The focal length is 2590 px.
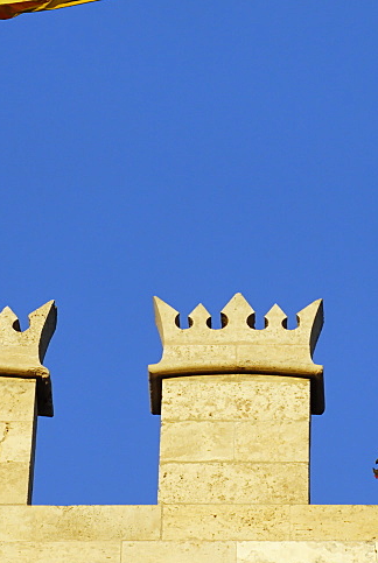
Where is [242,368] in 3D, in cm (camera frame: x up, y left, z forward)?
(-76, -46, 2267)

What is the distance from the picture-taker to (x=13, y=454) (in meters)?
22.5

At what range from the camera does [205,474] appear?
73.0 feet

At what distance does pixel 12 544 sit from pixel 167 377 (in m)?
2.03

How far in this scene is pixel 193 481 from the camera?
72.9ft

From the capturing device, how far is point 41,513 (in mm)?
22225

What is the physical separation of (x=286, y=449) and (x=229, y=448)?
492 millimetres

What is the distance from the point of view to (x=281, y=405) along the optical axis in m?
22.5

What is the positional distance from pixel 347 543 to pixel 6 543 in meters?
2.88

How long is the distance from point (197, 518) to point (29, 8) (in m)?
7.27

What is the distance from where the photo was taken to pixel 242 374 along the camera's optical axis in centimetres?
2270

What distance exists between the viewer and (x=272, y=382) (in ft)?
74.3

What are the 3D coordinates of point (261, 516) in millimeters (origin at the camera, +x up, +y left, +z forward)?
(-1994, -618, 22009)

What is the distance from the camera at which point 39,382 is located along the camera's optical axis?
75.0ft

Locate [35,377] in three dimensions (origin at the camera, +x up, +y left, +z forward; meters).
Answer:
(-0.84, 1.34, 22.82)

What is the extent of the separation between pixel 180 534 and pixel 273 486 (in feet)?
2.95

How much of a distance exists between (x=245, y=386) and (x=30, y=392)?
1.88 m

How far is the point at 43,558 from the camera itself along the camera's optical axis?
2198 cm
